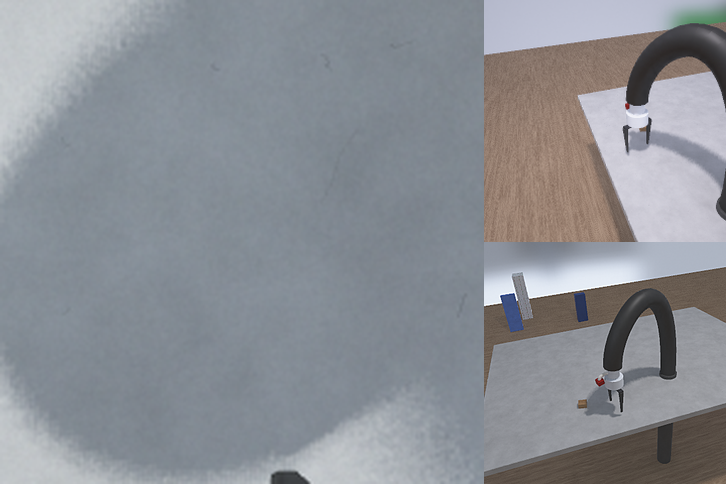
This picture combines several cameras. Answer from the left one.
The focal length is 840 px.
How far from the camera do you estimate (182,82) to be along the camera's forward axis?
6.36 inches

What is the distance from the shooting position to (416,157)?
0.172 meters

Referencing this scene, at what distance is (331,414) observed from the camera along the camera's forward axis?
0.572 feet

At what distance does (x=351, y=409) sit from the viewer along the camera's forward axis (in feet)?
0.574

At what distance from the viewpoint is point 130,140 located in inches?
6.33

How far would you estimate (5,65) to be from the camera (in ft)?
0.507
